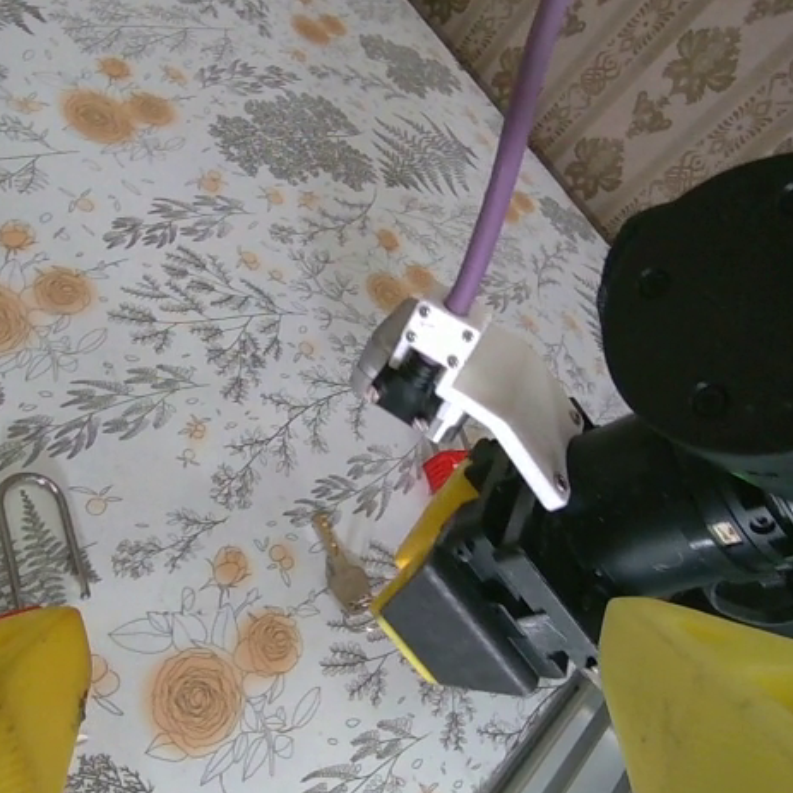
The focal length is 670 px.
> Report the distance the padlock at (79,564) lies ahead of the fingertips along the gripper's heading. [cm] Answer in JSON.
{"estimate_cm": 14.4}
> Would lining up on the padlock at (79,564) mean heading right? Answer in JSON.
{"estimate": false}
